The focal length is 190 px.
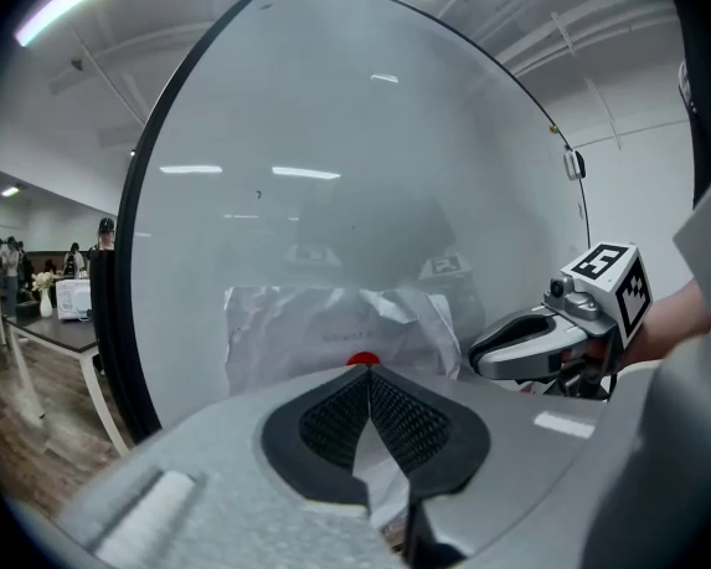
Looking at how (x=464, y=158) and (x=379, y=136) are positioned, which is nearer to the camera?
(x=379, y=136)

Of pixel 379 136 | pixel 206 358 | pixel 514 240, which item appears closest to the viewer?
pixel 206 358

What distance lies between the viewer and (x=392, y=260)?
0.529 ft

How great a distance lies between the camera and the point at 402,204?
163mm

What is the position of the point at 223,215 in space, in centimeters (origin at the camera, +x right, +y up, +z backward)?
(-10.0, 5.1, -12.2)

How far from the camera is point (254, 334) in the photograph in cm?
12.9

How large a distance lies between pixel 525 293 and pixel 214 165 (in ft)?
1.373

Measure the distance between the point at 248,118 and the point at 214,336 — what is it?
182 mm

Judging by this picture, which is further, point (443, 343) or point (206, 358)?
point (443, 343)

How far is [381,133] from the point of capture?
153 millimetres

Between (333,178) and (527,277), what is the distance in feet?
1.060

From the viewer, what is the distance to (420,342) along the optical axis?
0.162 metres

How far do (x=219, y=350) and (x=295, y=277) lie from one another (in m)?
0.082

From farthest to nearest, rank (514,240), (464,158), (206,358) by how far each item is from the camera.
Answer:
(514,240) > (464,158) > (206,358)

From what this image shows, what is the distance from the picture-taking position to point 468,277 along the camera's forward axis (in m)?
0.189

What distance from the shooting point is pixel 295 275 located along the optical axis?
13.9cm

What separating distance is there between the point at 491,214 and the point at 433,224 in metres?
0.110

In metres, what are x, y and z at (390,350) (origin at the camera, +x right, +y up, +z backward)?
(0.029, -0.058, -0.155)

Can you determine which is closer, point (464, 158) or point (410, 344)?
point (410, 344)

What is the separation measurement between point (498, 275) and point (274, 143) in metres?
0.288

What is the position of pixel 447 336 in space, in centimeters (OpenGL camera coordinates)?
(8.8, -5.1, -16.7)

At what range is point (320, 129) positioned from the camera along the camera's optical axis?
5.40 inches

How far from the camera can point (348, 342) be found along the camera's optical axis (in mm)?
148
